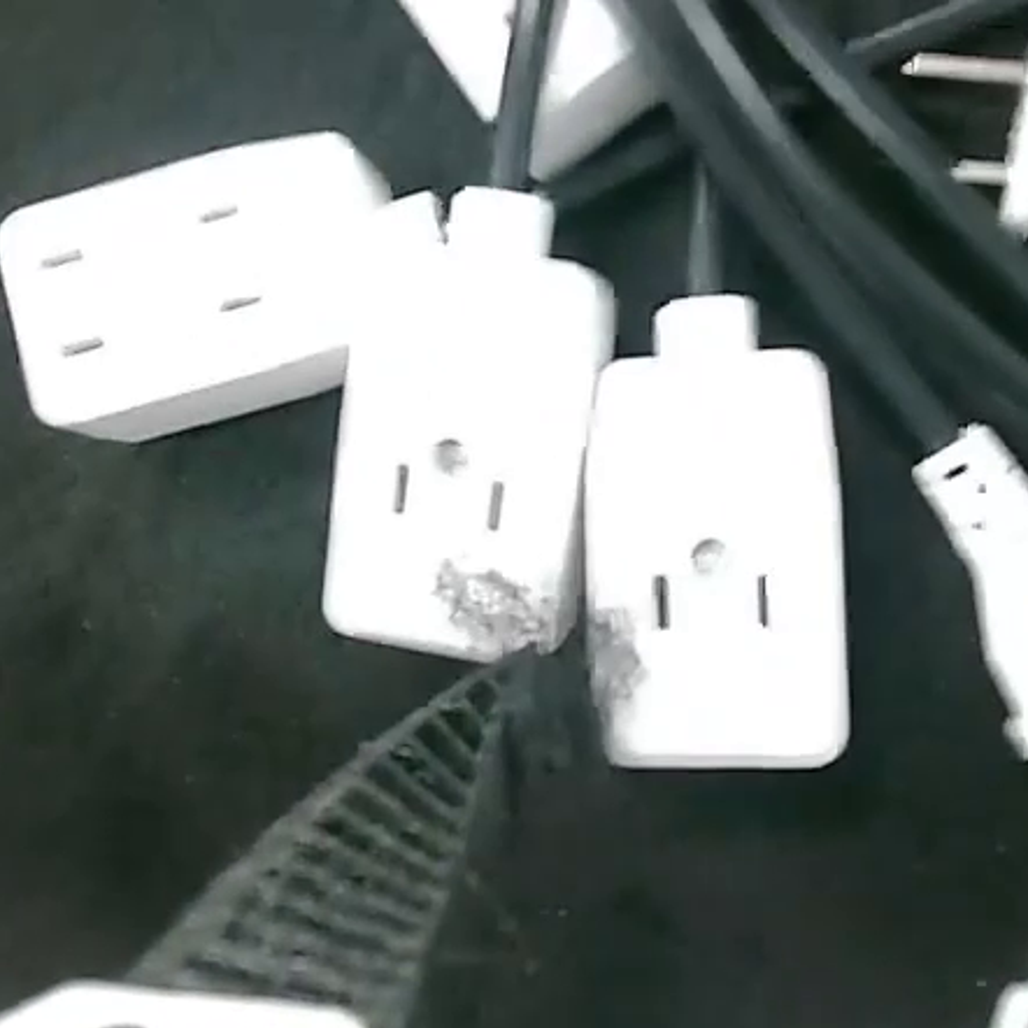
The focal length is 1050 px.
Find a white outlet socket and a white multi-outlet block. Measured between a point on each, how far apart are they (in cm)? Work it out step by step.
White outlet socket: at (708, 559), depth ≈ 12.3 cm
White multi-outlet block: at (187, 280), depth ≈ 13.2 cm
Offset across the image ≈ 7.3 cm
Depth offset = 13.2 − 12.3 = 0.9 cm
Straight-line distance = √(offset across the image² + depth offset²) = √(7.3² + 0.9²) = 7.4 cm
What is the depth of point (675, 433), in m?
0.12
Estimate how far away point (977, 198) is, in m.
0.13
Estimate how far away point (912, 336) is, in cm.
13.2
